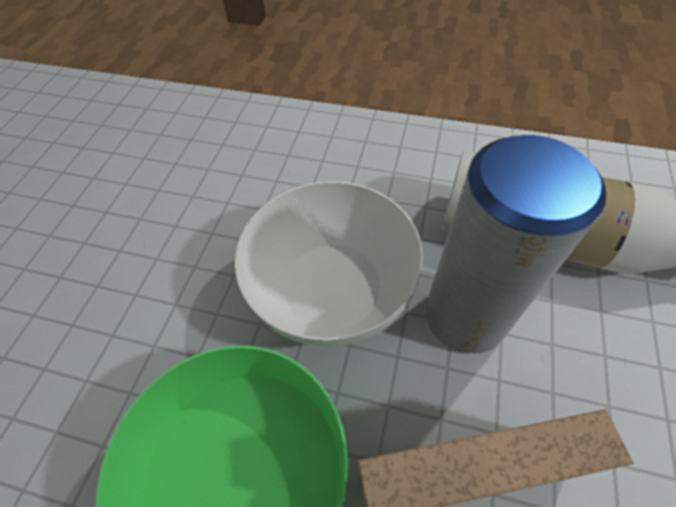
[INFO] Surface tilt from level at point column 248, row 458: 0°
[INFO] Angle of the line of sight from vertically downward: 33°
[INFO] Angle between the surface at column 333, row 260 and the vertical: 90°
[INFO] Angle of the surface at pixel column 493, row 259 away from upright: 0°
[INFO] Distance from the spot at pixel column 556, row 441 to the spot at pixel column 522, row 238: 0.09 m
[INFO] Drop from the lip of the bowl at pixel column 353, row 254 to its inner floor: 0.04 m
